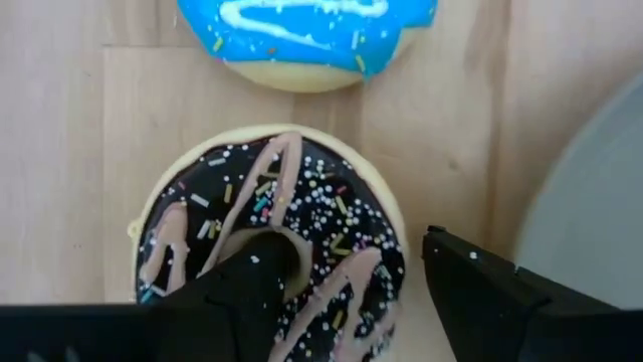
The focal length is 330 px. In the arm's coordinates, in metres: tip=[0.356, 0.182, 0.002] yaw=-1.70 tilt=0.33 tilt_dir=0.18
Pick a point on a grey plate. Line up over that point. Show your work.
Grey plate: pixel (581, 235)
Going straight down, the gripper lands at: (354, 237)
Offset right in the image ≈ 0.073 m
Offset up in the image ≈ 0.001 m
Image right, in the arm's axes = (cos(yaw), sin(yaw)) = (cos(-1.70), sin(-1.70)) = (-0.129, -0.992)
Image up, in the arm's axes = (-sin(yaw), cos(yaw)) = (0.992, -0.129)
Move = offset right × image right + offset up × image up = 0.073 × (-0.129, -0.992) + 0.001 × (0.992, -0.129) = (-0.008, -0.073) m
New position = tip + move = (0.356, 0.182) + (-0.008, -0.073) = (0.348, 0.109) m
Length of the move = √((-0.008)² + (-0.073)²) = 0.073 m
Lined up already (within 0.02 m)? 0.073 ≥ 0.02, so no
